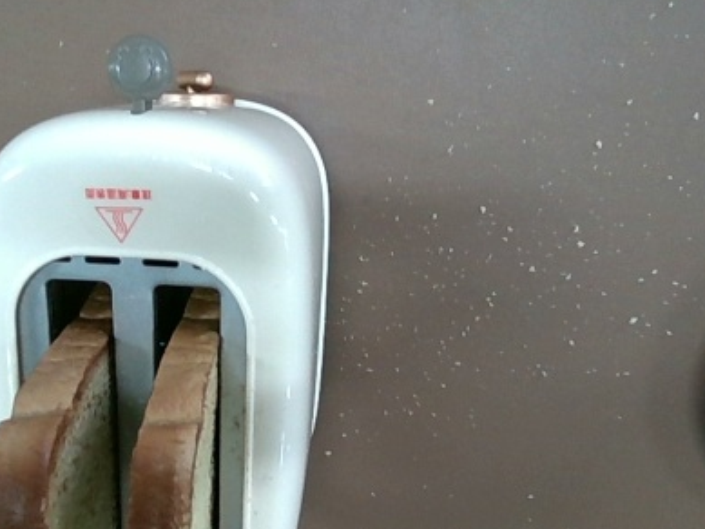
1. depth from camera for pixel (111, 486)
27.2 cm
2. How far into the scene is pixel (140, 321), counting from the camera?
25.7 cm
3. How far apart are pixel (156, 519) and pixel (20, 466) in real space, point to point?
4.4 cm
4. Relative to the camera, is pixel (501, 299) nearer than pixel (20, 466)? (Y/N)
N
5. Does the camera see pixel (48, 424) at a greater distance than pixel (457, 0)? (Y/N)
N
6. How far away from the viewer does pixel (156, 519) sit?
19.3 cm
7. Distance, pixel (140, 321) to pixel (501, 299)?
23.4 cm
